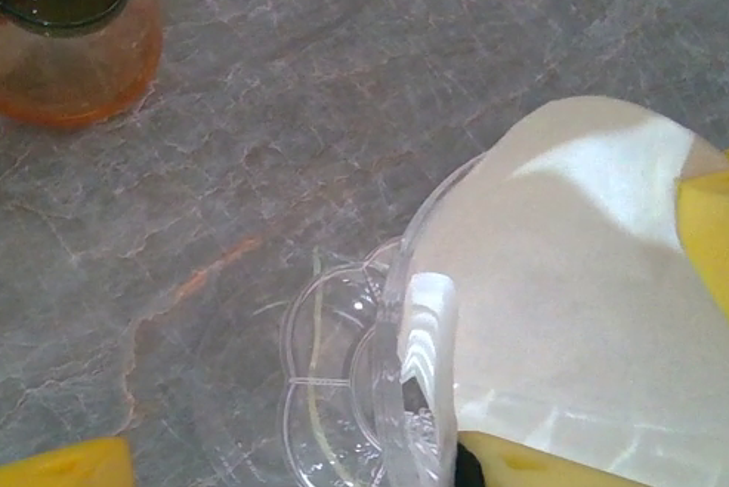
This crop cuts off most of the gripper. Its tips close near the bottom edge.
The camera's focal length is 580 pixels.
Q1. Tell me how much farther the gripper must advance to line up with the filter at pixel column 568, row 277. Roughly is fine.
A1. 53 millimeters.

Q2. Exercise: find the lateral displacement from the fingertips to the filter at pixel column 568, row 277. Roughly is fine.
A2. Right by 67 millimeters.

